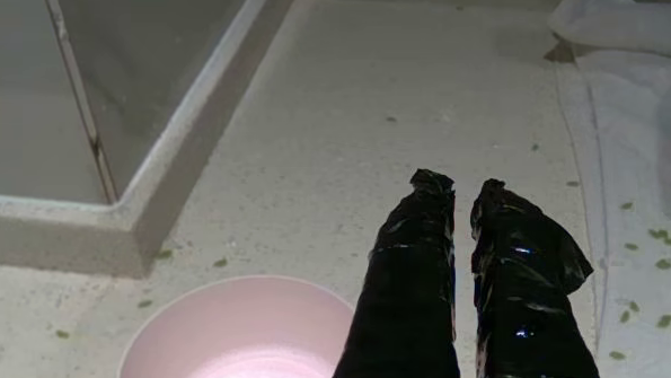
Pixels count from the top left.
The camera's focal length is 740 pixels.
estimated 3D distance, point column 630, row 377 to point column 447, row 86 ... 30.8 cm
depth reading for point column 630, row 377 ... 37.0 cm
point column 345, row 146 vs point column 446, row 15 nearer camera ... Point column 345, row 146
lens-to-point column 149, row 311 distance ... 41.9 cm
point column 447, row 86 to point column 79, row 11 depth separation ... 23.4 cm
